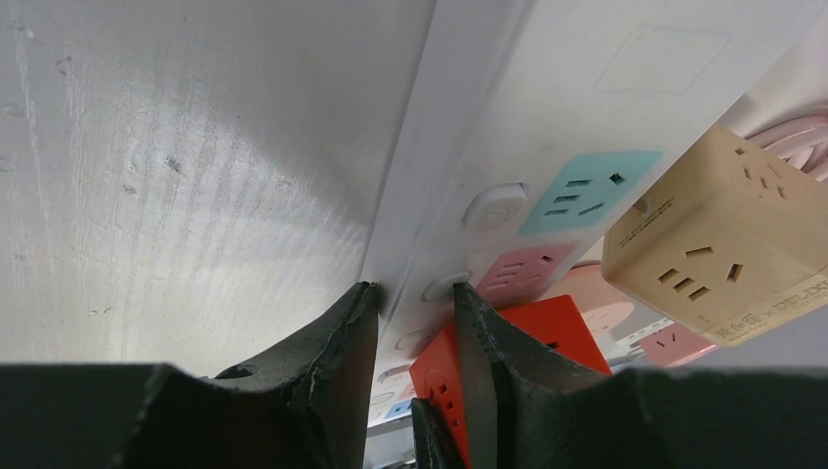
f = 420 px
<question>Does the end effector need a leftward or rightward shift to align with the strip near (508, 137)?</question>
<answer>Right</answer>
